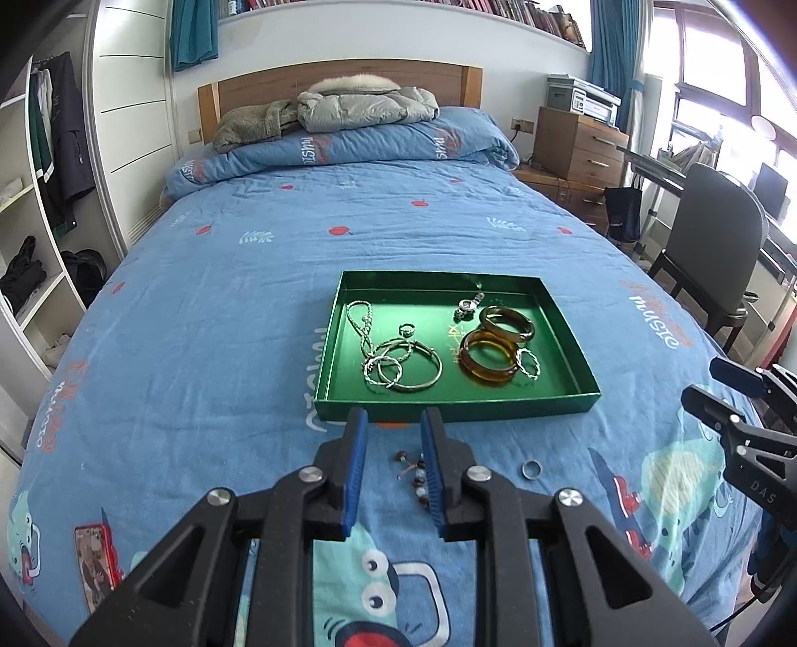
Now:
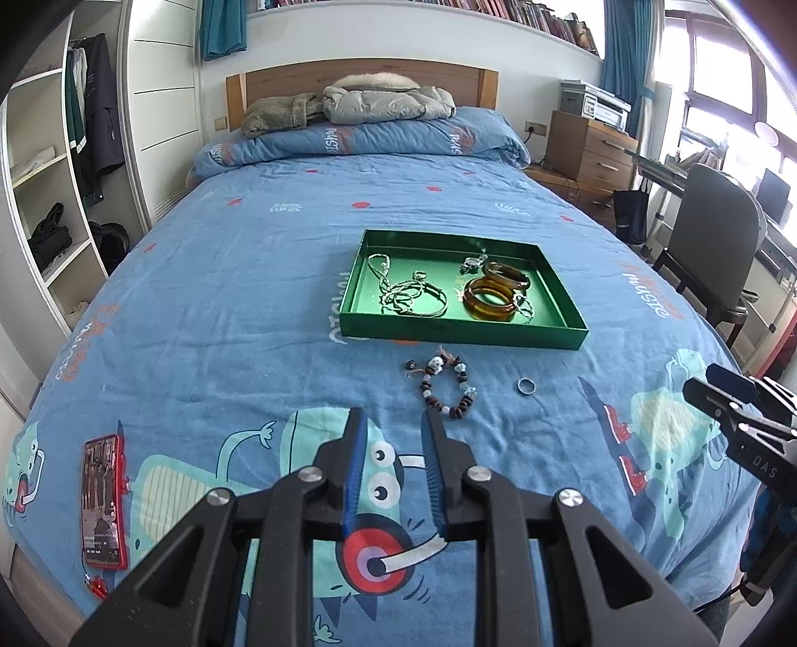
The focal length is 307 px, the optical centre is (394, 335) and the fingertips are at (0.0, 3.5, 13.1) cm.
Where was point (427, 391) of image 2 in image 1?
[421, 489]
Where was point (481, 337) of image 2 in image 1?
[480, 413]
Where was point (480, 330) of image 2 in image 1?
[480, 406]
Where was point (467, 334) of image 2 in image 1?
[465, 411]
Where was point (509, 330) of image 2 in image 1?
[514, 406]
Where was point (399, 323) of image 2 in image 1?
[385, 404]
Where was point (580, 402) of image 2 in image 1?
[589, 480]
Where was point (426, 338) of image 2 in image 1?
[417, 419]
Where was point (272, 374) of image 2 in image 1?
[248, 471]
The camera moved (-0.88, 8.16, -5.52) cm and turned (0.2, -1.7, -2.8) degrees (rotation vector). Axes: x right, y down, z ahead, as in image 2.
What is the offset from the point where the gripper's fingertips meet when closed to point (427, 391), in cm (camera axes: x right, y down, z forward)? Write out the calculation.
Same point in image 1: (421, 489)
Lens distortion: too large to triangulate
Estimated depth: about 29.6 cm
Right of the camera = (x - centre x) * depth / focal length = (427 - 394) * 29.6 / 307 = 3.2 cm
Down from the camera = (y - centre y) * depth / focal length = (391 - 335) * 29.6 / 307 = 5.4 cm
Offset = (right, down, depth) - fingertips = (3.2, 5.4, 29.6) - (0.0, 3.5, 13.1) = (3.2, 1.9, 16.5) cm
Is that point where the fingertips would close? no
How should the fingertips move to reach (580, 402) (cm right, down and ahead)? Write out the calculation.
Same point in image 1: (589, 480)
Lens distortion: too large to triangulate
Estimated depth: about 28.5 cm
Right of the camera: about 20.4 cm
Down from the camera: about 7.4 cm
Offset = (right, down, depth) - fingertips = (20.4, 7.4, 28.5) - (0.0, 3.5, 13.1) = (20.4, 3.9, 15.4) cm
Is that point where the fingertips would close? no
